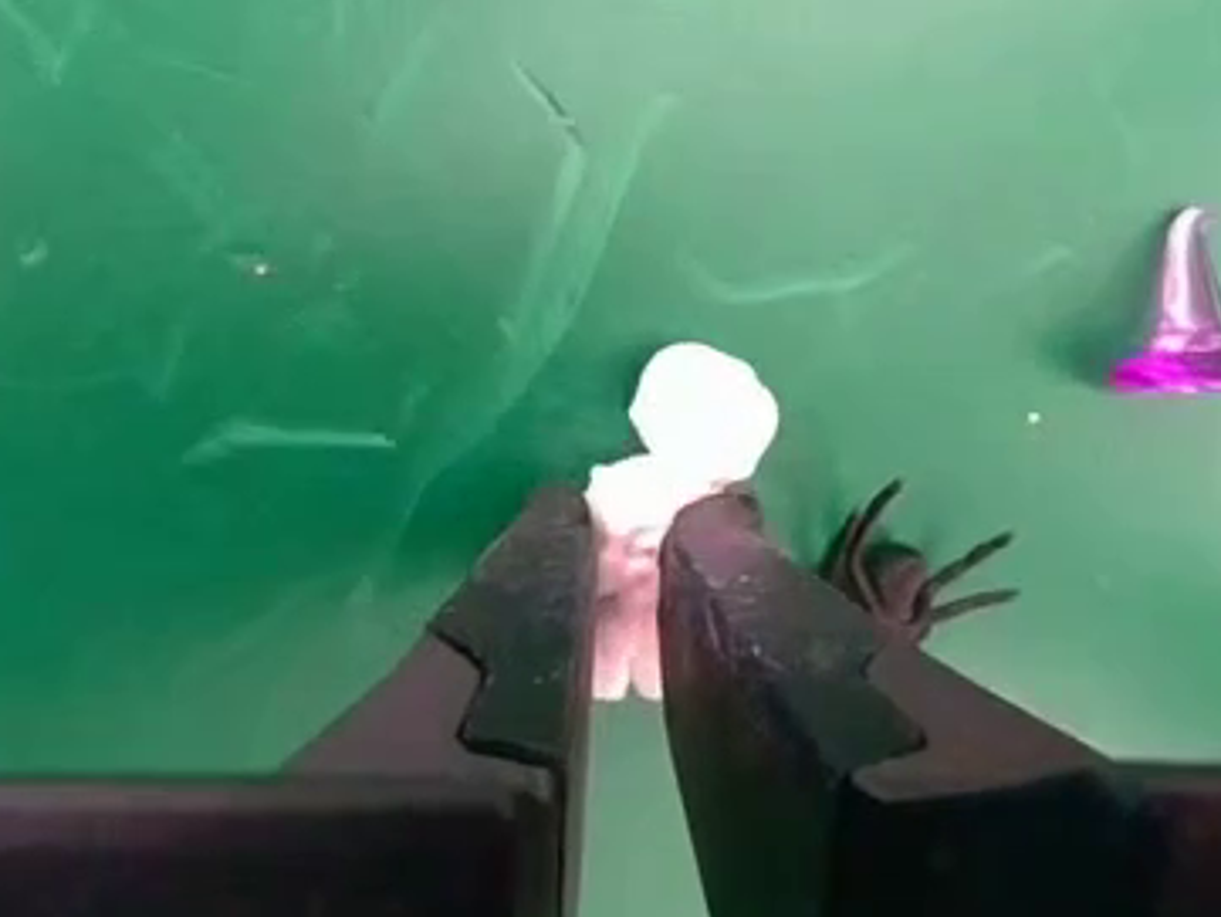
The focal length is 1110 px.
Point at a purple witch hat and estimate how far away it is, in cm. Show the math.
Pixel: (1192, 360)
Edges: (1194, 207), (1201, 390)
Apparent size = sqrt((1201 - 1194)^2 + (390 - 207)^2) = 183 px
Physical size ≈ 2.1 cm
Depth = focal length * physical size / apparent size = 1110 * 2.1 / 183 = 12.7 cm
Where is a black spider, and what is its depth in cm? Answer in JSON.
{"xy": [881, 573], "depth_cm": 12.2}
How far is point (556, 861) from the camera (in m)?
0.061
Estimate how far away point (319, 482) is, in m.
0.102
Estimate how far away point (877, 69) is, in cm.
11.1
